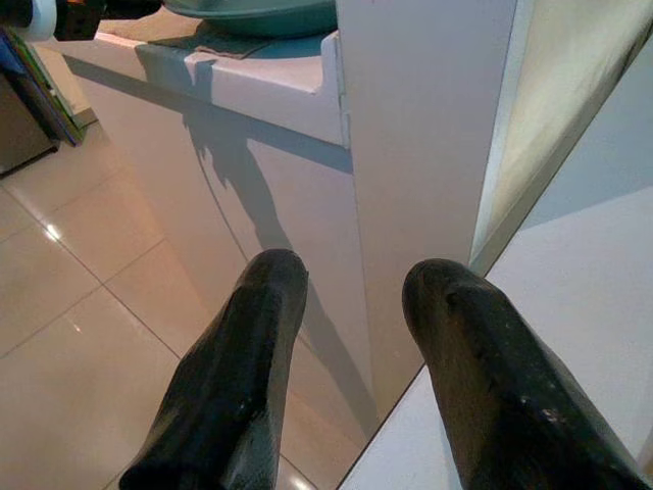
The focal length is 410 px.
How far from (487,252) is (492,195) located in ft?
0.16

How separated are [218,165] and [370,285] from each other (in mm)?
221

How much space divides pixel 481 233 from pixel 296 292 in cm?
18.8

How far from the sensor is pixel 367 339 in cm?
46.6

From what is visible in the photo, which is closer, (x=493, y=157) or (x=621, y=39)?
(x=493, y=157)

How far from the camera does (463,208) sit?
0.24 metres

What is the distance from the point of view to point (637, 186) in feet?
0.92

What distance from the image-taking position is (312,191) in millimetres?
355

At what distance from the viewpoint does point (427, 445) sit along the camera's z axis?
0.18 m

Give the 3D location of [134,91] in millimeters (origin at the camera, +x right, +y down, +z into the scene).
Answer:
(-232, -179, 500)

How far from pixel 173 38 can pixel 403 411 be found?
390mm

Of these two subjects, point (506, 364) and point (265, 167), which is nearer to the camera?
point (506, 364)

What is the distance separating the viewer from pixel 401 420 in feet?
0.64

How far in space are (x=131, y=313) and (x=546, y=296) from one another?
44.32 inches

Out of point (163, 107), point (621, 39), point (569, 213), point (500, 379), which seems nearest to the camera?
point (500, 379)

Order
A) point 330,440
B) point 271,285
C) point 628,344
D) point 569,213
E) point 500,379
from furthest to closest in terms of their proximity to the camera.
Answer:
1. point 330,440
2. point 569,213
3. point 628,344
4. point 271,285
5. point 500,379

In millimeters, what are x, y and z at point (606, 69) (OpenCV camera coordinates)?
(236, -141, 341)

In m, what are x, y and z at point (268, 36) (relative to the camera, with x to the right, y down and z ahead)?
(-0.045, -0.163, 0.331)

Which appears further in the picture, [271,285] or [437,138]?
[437,138]

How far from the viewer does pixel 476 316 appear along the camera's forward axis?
0.07 meters

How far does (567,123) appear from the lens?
0.997 feet

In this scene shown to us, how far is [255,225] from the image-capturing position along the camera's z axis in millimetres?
494

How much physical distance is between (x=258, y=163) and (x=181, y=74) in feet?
0.35
